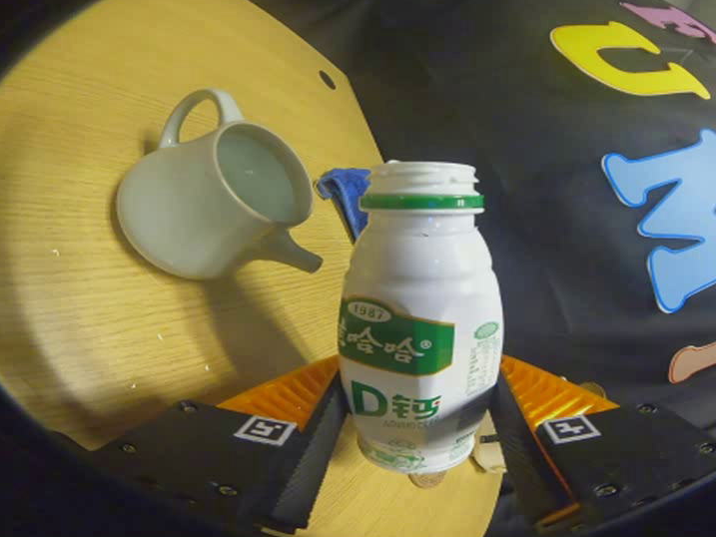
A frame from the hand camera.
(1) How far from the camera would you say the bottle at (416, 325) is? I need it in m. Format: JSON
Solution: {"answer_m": 0.084}
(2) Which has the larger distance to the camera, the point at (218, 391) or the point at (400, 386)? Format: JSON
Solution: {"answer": "point at (218, 391)"}
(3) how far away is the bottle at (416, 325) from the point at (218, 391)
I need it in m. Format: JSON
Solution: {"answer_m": 0.110}
